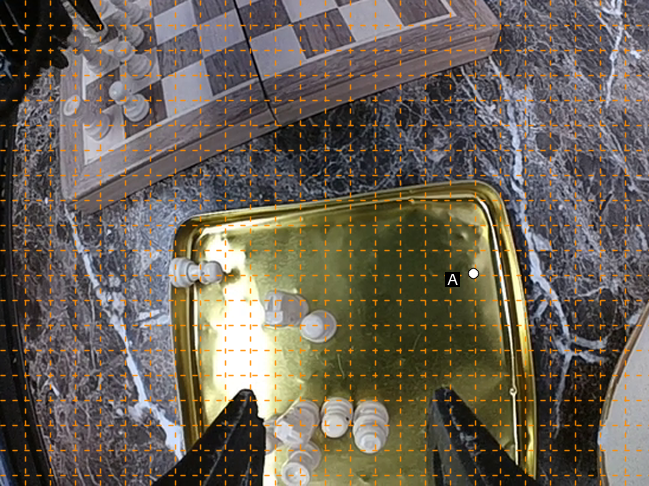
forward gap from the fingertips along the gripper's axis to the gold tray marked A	3.9 inches
